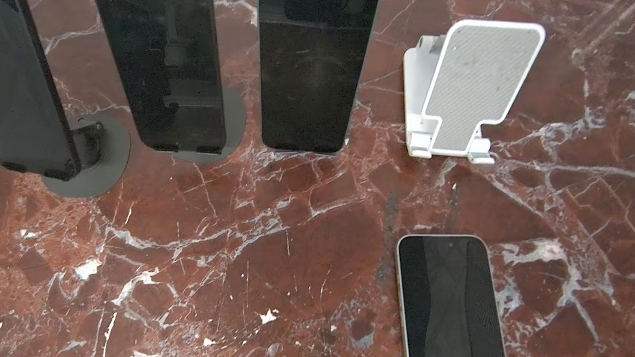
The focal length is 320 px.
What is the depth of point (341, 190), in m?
0.290
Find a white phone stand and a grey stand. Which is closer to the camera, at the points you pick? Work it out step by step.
White phone stand: at (464, 71), depth ~ 24.1 cm
Grey stand: at (99, 176), depth ~ 29.9 cm
Depths: 24.1 < 29.9
Answer: white phone stand
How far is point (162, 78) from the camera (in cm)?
22.6
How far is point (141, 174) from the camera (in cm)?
29.9
